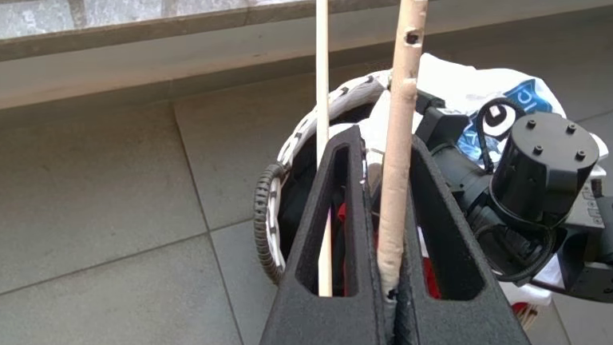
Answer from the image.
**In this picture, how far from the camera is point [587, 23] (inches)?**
50.9 in

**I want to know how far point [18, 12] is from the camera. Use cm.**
60.9 cm

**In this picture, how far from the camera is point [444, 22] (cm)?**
97.2 cm

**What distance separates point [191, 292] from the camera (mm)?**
845 mm

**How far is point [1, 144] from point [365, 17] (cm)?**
60.7 cm

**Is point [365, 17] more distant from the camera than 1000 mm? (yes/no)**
no

